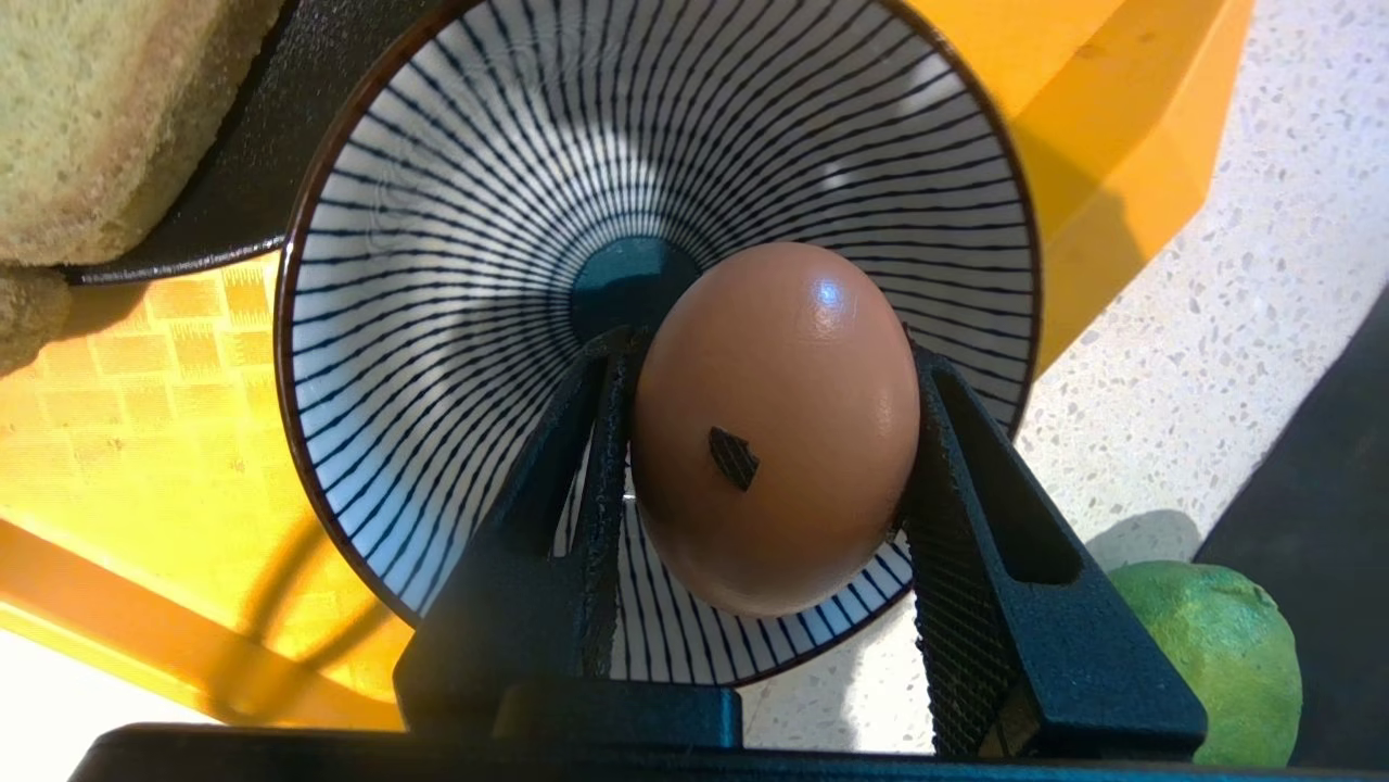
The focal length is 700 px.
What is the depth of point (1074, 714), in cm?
6.4
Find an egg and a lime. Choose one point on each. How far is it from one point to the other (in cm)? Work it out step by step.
Egg: at (776, 429), depth ≈ 8.9 cm
Lime: at (1220, 653), depth ≈ 18.4 cm
Offset in the image plane ≈ 14.4 cm
Depth offset = 18.4 - 8.9 = 9.5 cm
Straight-line distance = √(offset in the image plane² + depth offset²) = √(14.4² + 9.5²) = 17.3 cm
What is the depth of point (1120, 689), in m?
0.067
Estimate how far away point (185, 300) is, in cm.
13.4
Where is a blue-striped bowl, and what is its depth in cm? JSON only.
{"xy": [455, 273], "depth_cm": 11.4}
